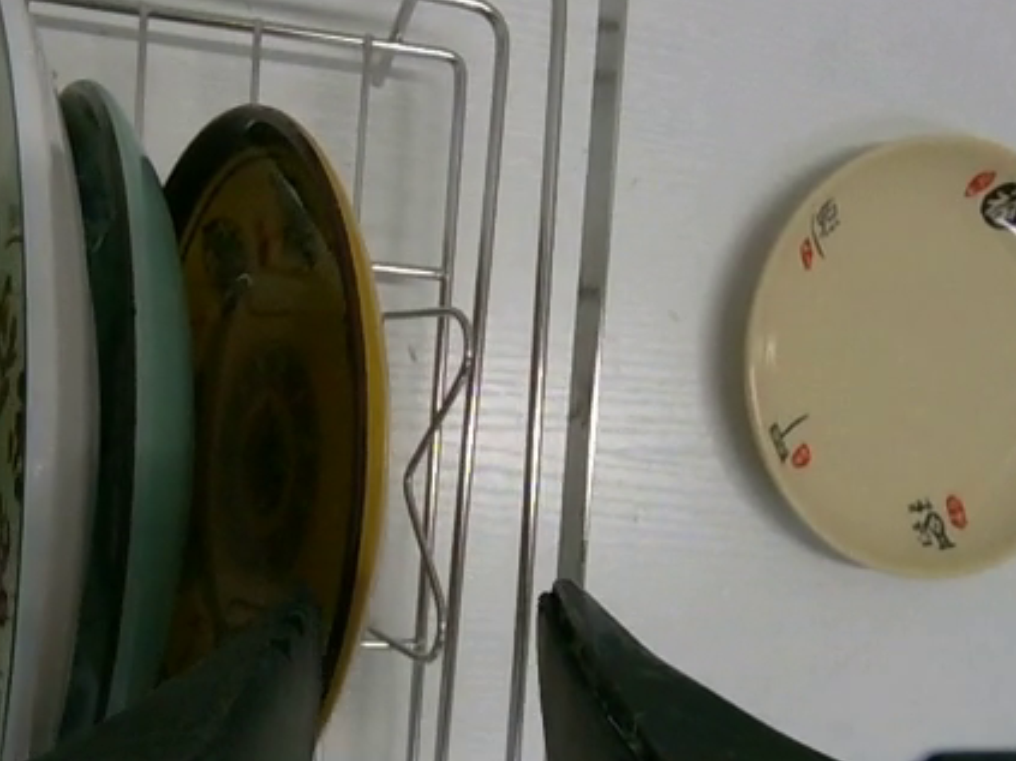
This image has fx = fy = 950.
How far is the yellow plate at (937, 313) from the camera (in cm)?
32.6
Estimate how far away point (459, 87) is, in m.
0.289
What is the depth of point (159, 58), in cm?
26.9
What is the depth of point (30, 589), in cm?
11.5
